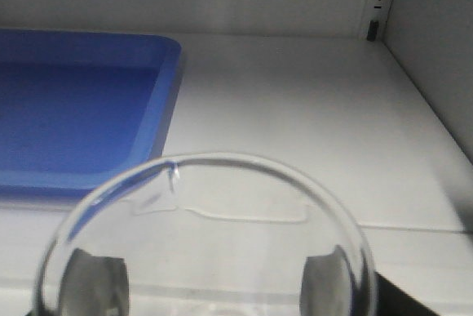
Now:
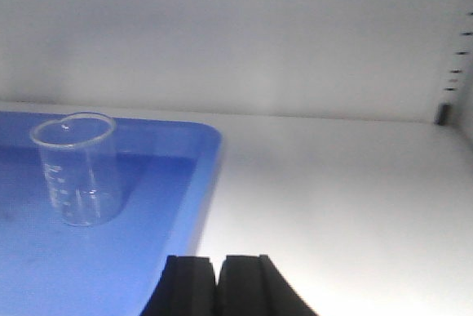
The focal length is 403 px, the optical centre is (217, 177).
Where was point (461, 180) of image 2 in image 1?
[381, 83]
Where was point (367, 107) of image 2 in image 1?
[310, 25]
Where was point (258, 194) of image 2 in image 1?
[213, 96]
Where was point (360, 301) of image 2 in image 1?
[289, 164]
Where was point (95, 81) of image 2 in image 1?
[58, 1]
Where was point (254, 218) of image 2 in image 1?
[209, 113]
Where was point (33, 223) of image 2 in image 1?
[20, 119]
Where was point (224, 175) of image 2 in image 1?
[184, 83]
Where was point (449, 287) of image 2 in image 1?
[356, 153]
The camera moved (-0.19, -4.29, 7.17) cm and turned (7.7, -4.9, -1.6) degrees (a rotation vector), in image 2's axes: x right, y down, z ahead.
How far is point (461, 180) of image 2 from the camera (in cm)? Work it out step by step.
In image 1: (381, 83)
Lens distortion: small
Corrected for the turn = (381, 83) rotated by (-7.7, 4.9, 1.6) degrees = (421, 141)
Shift in x = 421 − 461 = -40 px
Pixels from centre = 421 − 217 = 204 px
Depth = (focal length × move right − pixels from centre × move ahead) / shift = (403 × (-0.19) − 204 × 7.17) / (-40) = (-76.57 − 1462.68) / (-40) = -1539.25 / (-40) = 38.5 cm
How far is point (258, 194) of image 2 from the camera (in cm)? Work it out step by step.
In image 1: (213, 96)
Lens distortion: small
Corrected for the turn = (213, 96) rotated by (-7.7, 4.9, 1.6) degrees = (249, 151)
Shift in y = 151 − 194 = -43 px
Pixels from centre = 151 − 177 = -26 px
Depth = (focal length × move down − pixels from centre × move ahead) / shift = (403 × (-4.29) − (-26) × 7.17) / (-43) = (-1728.87 − (-186.42)) / (-43) = -1542.45 / (-43) = 35.9 cm
